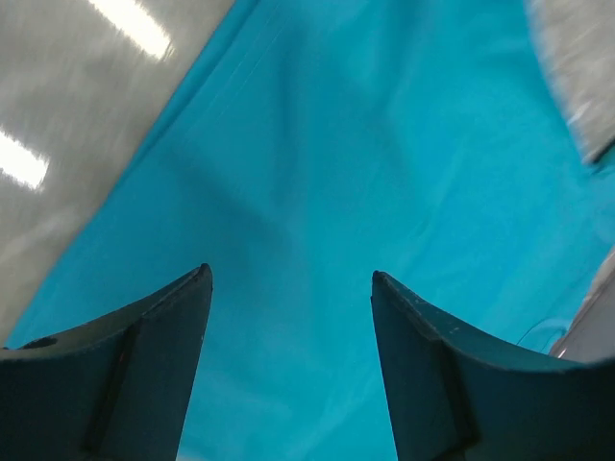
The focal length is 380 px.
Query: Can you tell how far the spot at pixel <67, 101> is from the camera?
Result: 185 mm
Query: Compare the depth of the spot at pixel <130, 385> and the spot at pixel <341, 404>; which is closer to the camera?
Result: the spot at pixel <130, 385>
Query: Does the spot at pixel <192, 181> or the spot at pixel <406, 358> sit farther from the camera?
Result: the spot at pixel <192, 181>
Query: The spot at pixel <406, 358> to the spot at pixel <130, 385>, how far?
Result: 67 mm
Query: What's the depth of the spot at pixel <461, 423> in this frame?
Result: 64 mm
